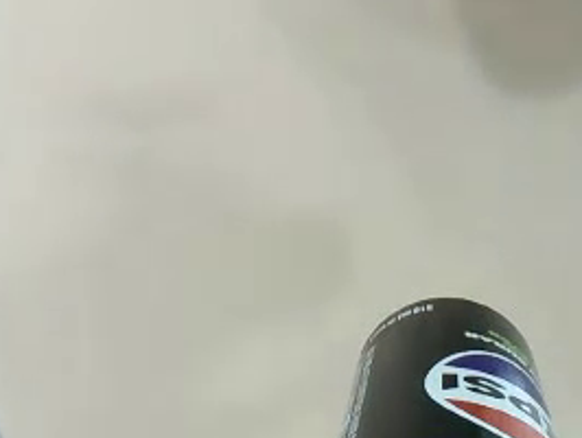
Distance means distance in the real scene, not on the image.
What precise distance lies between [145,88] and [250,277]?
13.8cm

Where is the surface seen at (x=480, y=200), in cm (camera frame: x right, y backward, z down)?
(11.8, -48.9, -1.4)

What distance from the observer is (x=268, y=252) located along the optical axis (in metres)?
0.50

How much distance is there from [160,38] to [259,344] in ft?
0.68

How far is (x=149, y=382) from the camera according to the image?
52.1 cm

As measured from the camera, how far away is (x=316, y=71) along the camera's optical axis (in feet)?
1.59

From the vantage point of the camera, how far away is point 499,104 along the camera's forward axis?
47.9 cm

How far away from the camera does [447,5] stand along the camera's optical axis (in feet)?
1.55

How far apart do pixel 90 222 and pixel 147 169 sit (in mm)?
52

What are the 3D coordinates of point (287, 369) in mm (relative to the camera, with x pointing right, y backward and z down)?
(-3, -512, 98)

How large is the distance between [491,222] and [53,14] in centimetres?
31.1

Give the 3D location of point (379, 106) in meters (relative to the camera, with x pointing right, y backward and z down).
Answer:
(0.054, -0.486, -0.071)

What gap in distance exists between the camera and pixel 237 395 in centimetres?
51.7

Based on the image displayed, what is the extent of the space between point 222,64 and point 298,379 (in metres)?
0.21

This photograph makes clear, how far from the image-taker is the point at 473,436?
140 millimetres

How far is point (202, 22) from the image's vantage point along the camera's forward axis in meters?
0.49

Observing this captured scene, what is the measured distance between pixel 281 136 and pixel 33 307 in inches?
7.98

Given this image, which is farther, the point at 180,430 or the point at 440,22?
the point at 180,430

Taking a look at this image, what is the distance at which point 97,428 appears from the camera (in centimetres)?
52.9
